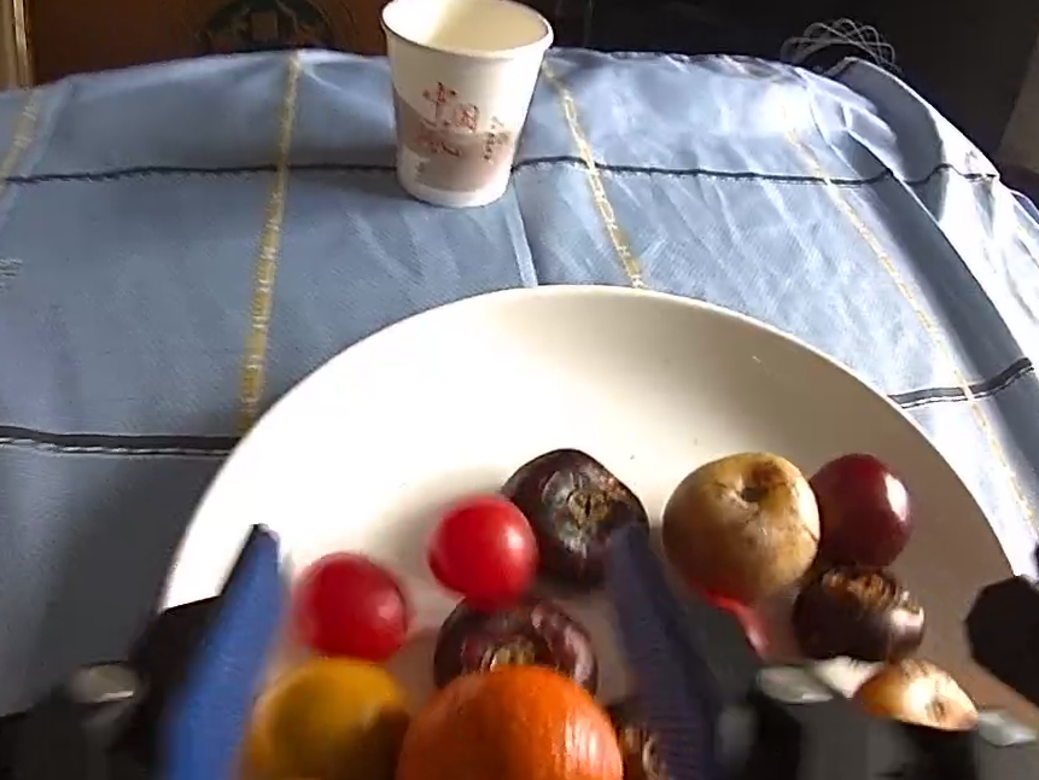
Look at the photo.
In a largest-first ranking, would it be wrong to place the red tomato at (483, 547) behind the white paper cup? No
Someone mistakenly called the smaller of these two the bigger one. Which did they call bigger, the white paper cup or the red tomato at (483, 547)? The red tomato
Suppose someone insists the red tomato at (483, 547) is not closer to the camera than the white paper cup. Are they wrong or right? Wrong
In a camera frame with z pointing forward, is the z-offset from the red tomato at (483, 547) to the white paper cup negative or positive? Positive
